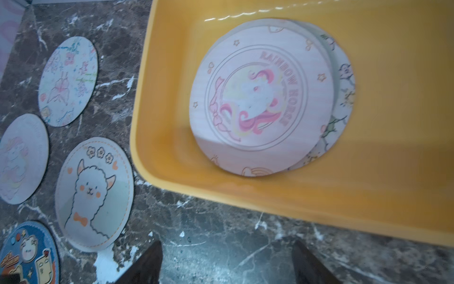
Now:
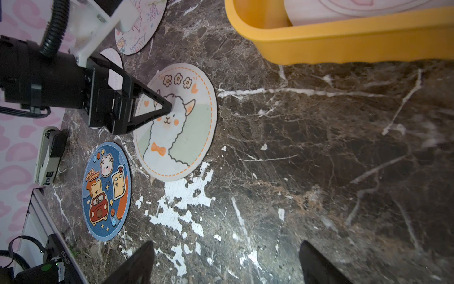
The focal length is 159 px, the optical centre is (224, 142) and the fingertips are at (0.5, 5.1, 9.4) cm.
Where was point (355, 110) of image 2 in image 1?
[239, 208]
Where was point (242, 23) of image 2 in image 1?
[144, 170]
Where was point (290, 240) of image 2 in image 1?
out of view
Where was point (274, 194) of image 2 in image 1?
[190, 275]
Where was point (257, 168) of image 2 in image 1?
[177, 253]
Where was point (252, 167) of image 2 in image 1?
[173, 252]
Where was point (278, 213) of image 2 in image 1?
out of view
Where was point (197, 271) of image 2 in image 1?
out of view
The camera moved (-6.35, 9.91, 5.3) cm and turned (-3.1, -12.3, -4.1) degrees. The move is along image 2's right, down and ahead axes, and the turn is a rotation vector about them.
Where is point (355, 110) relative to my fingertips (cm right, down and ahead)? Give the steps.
Same point in image 1: (239, 208)
Lens distortion: small, but non-square pixels can throw off triangulation
Depth by eye ~ 14.7 cm
Right of the camera ~ 12.1 cm
Down from the camera ~ -2.7 cm
From the fingertips = (right, down, depth) - fingertips = (12.1, -2.7, 14.7) - (0.5, 5.1, 9.4) = (11.6, -7.8, 5.3) cm
Would the fingertips close on that exact spot? no
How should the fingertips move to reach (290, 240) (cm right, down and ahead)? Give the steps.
Same point in image 1: out of view, so can't triangulate
Depth by eye ~ 16.1 cm
Right of the camera ~ 6.7 cm
Down from the camera ~ 9.3 cm
From the fingertips = (right, down, depth) - fingertips = (6.7, 9.3, 16.1) - (0.5, 5.1, 9.4) = (6.2, 4.2, 6.7) cm
Would the fingertips close on that exact spot? no
